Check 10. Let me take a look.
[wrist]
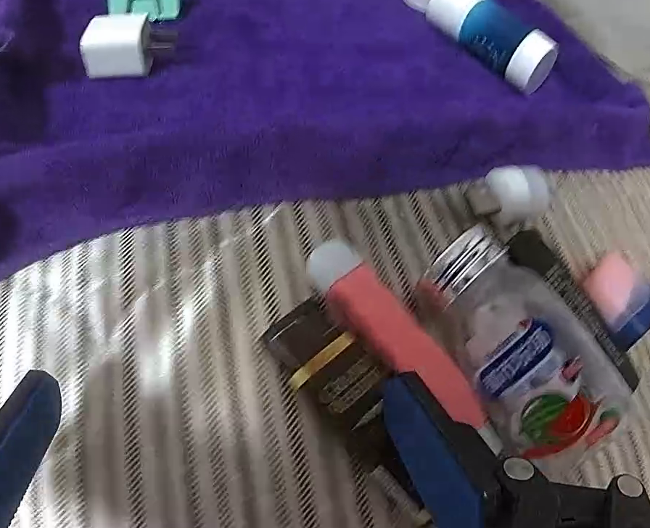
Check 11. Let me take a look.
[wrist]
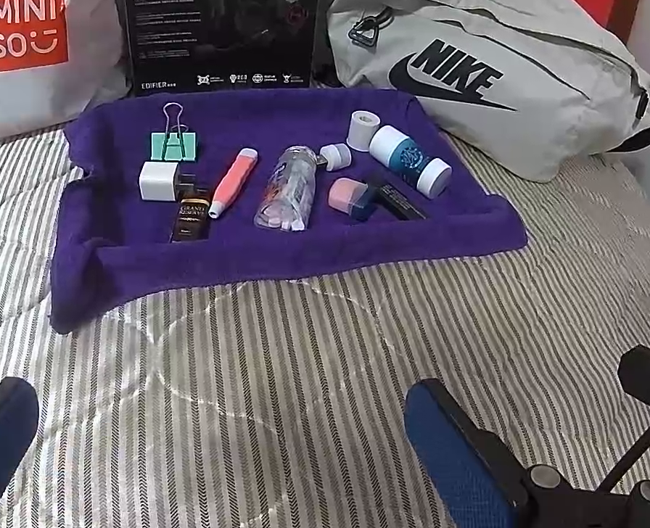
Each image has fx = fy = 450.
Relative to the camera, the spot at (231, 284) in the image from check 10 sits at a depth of 5.7 in.
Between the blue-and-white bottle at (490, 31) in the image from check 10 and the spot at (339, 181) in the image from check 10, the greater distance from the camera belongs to the blue-and-white bottle at (490, 31) in the image from check 10.
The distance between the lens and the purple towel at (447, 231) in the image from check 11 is 13.2 in.
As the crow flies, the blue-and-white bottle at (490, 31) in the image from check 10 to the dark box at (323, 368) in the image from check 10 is 7.8 in.
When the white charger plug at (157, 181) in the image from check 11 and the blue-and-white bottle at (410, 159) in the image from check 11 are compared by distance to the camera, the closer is the white charger plug.
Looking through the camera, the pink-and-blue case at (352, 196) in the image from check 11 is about 14.0 in away.
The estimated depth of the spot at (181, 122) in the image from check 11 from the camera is 16.1 in.
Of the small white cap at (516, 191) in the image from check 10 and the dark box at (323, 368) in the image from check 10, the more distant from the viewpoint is the small white cap.
